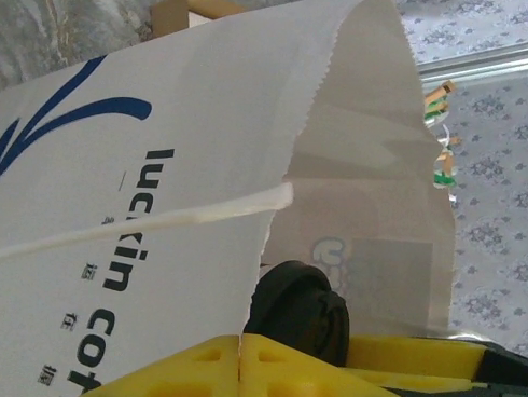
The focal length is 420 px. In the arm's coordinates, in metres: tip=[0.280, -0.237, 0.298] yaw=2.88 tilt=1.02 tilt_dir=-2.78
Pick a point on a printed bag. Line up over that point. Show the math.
Printed bag: at (97, 232)
Where the gripper would land: (134, 337)
Error right in the image ≈ 0.003 m
Error up in the image ≈ 0.029 m
Image right, in the arm's axes = (cos(yaw), sin(yaw)) = (cos(2.88), sin(2.88)) = (-0.966, 0.259)
Image up, in the arm's axes = (-sin(yaw), cos(yaw)) = (-0.259, -0.966)
Move = error right · image right + error up · image up = 0.003 · (-0.966, 0.259) + 0.029 · (-0.259, -0.966) = (-0.010, -0.027) m
New position = tip + move = (0.280, -0.237) + (-0.010, -0.027) = (0.270, -0.264) m
Distance to move = √((-0.010)² + (-0.027)²) = 0.029 m
Already lined up (within 0.02 m)? 0.029 ≥ 0.02, so no
